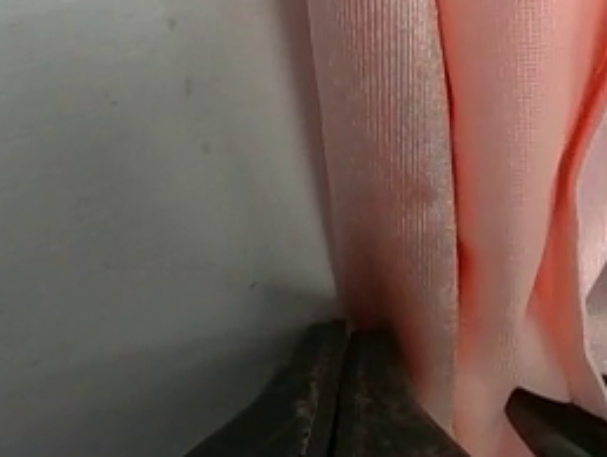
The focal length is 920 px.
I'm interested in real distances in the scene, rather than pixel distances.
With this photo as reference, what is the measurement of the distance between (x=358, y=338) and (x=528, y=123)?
1.55 inches

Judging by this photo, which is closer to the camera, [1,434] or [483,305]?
[1,434]

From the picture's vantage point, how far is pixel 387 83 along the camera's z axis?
0.116 meters

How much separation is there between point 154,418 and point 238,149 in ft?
0.137

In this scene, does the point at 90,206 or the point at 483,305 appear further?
the point at 483,305

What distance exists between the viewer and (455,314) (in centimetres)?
14.2

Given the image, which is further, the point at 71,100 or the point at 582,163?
the point at 582,163

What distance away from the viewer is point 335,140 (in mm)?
124

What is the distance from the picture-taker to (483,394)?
0.156m

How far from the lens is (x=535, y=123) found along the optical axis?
125mm

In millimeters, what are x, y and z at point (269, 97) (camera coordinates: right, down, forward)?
(-4, -17, 119)

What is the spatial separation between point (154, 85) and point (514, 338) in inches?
2.89

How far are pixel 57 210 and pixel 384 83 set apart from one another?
0.139ft

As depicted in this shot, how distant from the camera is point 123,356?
124 millimetres

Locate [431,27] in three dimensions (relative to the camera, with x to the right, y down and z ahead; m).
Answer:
(0.016, -0.025, 0.116)

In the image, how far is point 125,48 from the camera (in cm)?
10.2

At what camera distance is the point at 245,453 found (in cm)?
9.2

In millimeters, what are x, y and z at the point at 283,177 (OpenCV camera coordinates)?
(-3, -7, 128)

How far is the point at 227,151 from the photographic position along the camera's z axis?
11.9 centimetres

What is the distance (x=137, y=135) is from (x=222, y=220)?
0.020 m

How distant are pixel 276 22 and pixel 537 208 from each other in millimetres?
48
